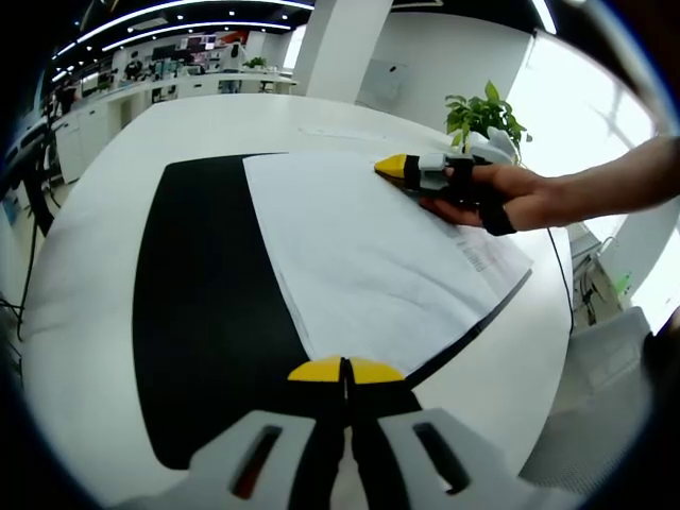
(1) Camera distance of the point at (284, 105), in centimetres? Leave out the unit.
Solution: 57.9
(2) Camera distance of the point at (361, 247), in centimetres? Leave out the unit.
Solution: 19.3
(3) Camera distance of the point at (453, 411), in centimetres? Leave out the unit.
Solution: 11.3
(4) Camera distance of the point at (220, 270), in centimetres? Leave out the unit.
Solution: 14.3
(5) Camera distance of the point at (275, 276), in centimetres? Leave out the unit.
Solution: 15.3
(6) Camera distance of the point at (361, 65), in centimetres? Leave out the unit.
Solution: 209.8
